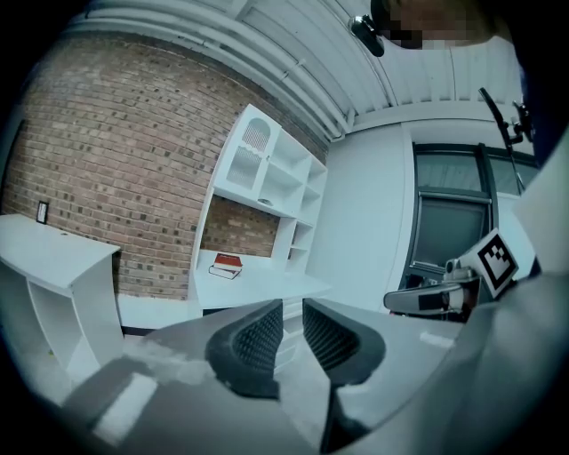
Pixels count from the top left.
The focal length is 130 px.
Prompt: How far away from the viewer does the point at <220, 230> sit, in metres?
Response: ~1.029 m.

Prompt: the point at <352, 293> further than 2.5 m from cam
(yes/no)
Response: No.

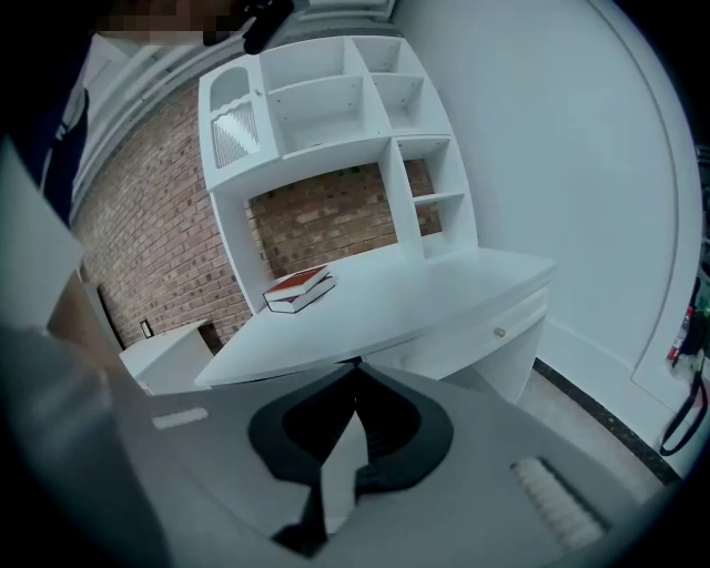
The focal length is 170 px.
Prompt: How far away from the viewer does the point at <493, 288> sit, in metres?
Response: ~0.320 m.

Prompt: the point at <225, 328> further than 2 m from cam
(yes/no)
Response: No.

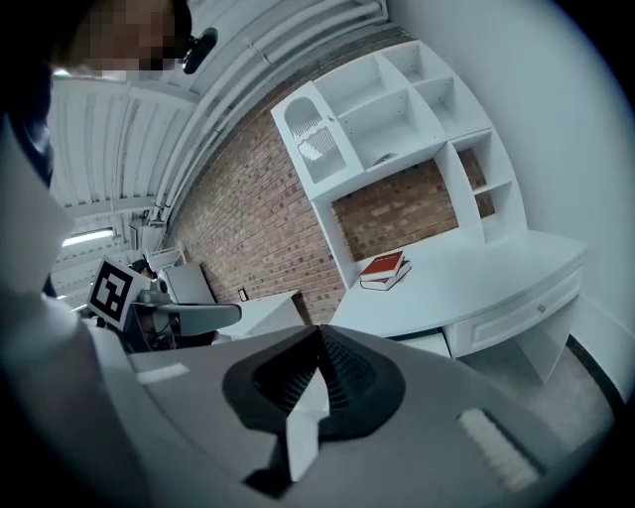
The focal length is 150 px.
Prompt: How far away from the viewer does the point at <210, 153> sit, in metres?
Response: ~1.391 m.

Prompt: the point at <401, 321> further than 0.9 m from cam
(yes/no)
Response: No.

